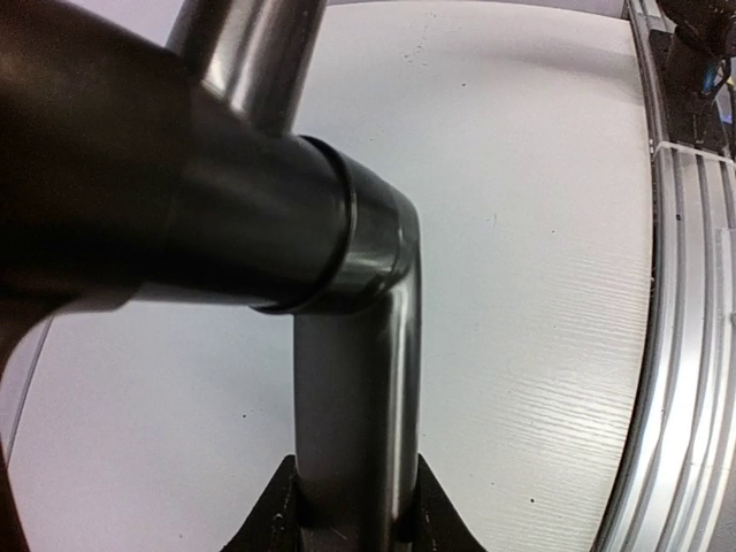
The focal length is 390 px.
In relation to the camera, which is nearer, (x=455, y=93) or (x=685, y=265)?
(x=685, y=265)

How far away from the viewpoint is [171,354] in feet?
1.231

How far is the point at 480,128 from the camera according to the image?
0.376 meters

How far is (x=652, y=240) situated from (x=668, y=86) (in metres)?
0.204

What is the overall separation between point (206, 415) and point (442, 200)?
0.301 m

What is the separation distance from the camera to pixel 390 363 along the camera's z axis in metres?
0.066

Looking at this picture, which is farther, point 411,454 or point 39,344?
point 39,344

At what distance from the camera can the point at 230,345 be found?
14.11 inches

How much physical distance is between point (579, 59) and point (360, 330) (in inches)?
19.35

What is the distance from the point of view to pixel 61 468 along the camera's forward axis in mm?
364

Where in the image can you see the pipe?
(351,414)

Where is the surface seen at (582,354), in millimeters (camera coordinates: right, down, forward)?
(173, 66, 263)

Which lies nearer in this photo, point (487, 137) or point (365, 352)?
point (365, 352)

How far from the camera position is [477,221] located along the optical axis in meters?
0.335

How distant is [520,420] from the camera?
0.851 ft

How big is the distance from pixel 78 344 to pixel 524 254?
54.5 centimetres

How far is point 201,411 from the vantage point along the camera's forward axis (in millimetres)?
339

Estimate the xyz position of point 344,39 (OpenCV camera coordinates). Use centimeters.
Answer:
(-2.0, -34.0, 51.3)
